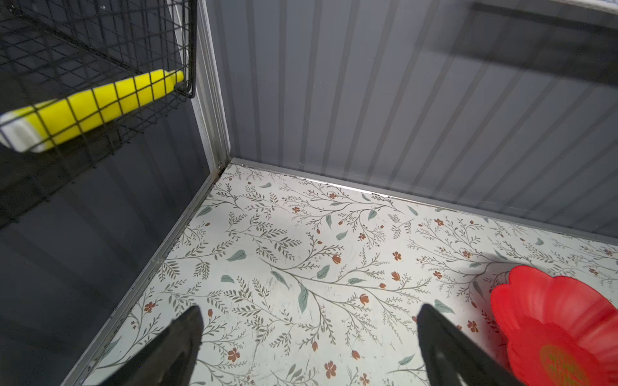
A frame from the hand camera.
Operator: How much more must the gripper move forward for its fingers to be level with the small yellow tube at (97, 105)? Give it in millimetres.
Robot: 58
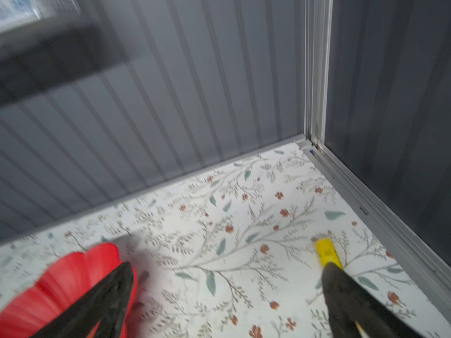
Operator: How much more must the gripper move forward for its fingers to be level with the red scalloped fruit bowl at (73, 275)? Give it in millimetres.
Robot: 162
